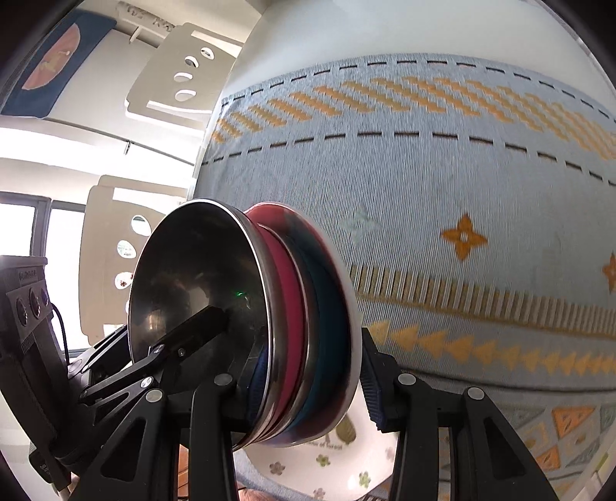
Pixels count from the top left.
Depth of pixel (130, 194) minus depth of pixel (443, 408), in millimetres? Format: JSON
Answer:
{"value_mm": 307}
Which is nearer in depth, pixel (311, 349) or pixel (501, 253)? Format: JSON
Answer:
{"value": "pixel (311, 349)"}
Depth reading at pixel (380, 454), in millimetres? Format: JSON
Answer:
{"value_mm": 185}
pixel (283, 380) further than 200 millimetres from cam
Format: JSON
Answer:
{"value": false}
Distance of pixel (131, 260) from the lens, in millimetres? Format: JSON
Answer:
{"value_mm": 397}
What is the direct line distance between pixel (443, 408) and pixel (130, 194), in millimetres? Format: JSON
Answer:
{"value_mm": 558}
